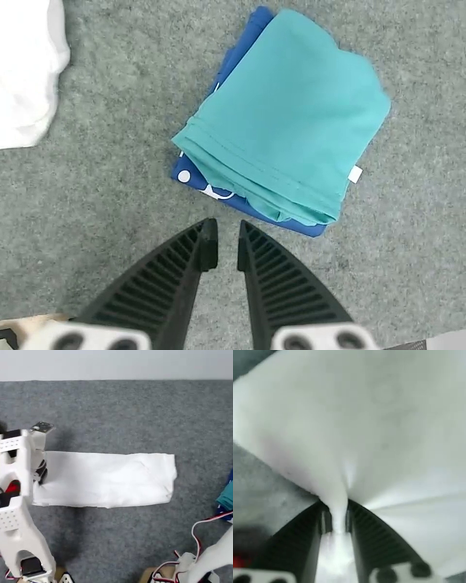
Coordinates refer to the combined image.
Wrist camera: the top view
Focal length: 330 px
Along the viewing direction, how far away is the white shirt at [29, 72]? 0.248 m
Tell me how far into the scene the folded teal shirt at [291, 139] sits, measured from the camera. 0.275 m
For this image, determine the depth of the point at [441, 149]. 0.376 m
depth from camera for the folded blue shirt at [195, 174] 0.274 m
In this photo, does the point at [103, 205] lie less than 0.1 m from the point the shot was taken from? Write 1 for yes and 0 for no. 0
